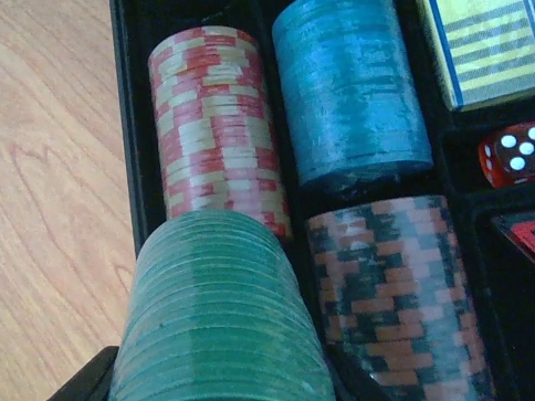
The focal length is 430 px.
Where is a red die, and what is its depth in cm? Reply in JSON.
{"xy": [518, 155], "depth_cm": 12.0}
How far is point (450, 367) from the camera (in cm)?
10.0
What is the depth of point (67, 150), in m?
0.201
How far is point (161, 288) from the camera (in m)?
0.076
